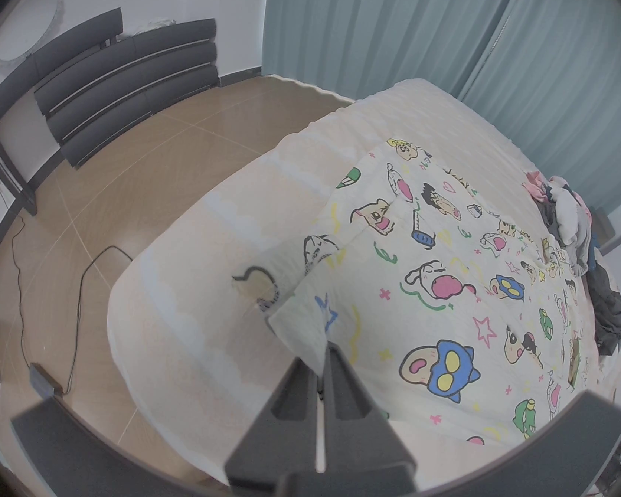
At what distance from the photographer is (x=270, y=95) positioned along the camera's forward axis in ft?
3.917

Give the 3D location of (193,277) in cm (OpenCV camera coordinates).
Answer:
(-8.0, 2.0, 12.0)

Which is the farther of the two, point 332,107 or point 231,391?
point 332,107

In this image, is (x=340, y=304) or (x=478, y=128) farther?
(x=478, y=128)

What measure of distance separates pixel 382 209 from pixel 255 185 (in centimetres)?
11.7

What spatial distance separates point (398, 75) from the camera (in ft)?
3.158

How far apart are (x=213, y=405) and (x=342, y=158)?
0.250 m

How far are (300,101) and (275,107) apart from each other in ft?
0.728

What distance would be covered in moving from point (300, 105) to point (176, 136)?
2.735 feet

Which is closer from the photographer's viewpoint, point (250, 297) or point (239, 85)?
point (250, 297)

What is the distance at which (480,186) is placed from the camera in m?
0.245

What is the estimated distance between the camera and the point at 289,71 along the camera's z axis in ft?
4.335

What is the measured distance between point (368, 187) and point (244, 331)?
164 millimetres

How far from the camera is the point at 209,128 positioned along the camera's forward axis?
0.897 m

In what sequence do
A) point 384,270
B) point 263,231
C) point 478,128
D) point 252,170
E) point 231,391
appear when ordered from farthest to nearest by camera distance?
1. point 478,128
2. point 252,170
3. point 263,231
4. point 384,270
5. point 231,391

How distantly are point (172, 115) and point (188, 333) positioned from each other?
1515mm

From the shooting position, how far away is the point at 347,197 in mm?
172

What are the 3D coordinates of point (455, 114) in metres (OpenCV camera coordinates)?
(0.510, -0.476, 0.482)

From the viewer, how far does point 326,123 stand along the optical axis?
0.262 m

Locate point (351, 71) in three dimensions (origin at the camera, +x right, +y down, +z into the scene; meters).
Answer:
(0.299, -1.345, 1.103)

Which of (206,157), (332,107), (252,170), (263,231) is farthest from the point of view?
(332,107)

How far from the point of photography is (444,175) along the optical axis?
220 mm

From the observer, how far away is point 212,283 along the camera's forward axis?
0.391 feet
